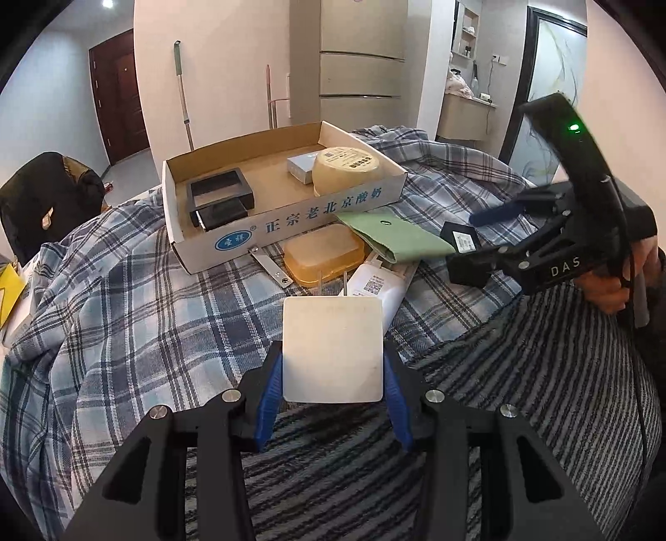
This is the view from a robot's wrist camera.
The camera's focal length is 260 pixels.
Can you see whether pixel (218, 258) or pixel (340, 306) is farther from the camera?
Pixel (218, 258).
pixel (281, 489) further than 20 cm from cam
No.
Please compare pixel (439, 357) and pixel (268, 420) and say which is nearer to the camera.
Pixel (268, 420).
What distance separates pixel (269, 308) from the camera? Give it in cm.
About 17.5 cm.
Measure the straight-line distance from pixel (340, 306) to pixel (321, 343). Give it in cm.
About 1.9 cm.
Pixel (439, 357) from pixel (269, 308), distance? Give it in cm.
About 11.5 cm.
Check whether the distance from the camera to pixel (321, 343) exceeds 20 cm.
No.
